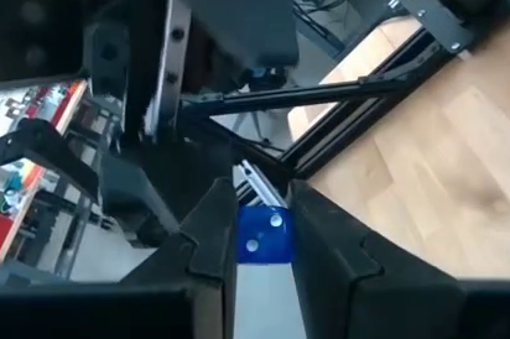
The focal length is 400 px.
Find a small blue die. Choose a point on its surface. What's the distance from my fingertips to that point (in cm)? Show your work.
Where the fingertips would meet: pixel (265, 198), depth ≈ 10.9 cm
Small blue die: pixel (264, 234), depth ≈ 9.3 cm
Ahead = object depth - fingertip depth = 9.3 - 10.9 = -1.6 cm
Right of the fingertips ≈ -0.2 cm
Down from the fingertips ≈ 0.6 cm
Total distance = sqrt(ahead^2 + right^2 + down^2) = sqrt((-1.6)^2 + (-0.2)^2 + 0.6^2) = 1.7 cm
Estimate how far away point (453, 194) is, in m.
0.425
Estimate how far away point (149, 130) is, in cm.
18.7
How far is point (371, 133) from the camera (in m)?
0.576
